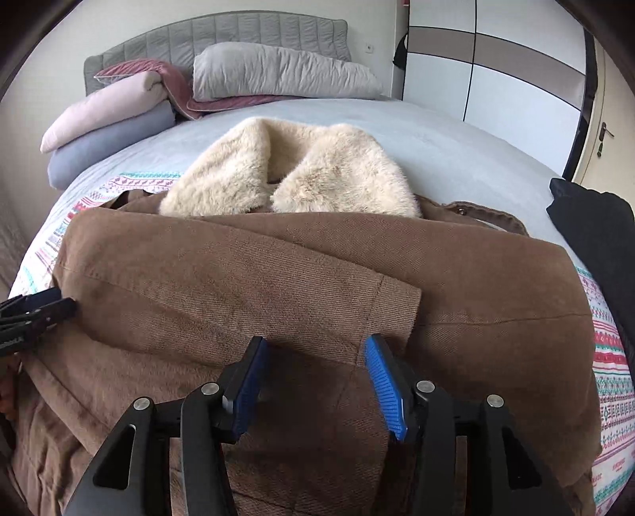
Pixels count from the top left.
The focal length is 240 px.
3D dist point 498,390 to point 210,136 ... 28.6 inches
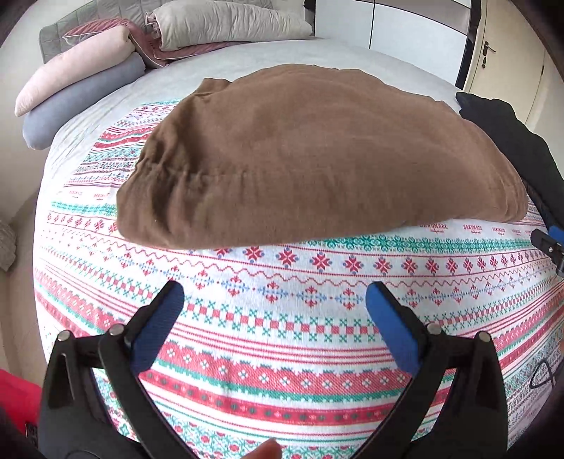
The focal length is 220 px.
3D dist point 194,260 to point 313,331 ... 4.2 inches
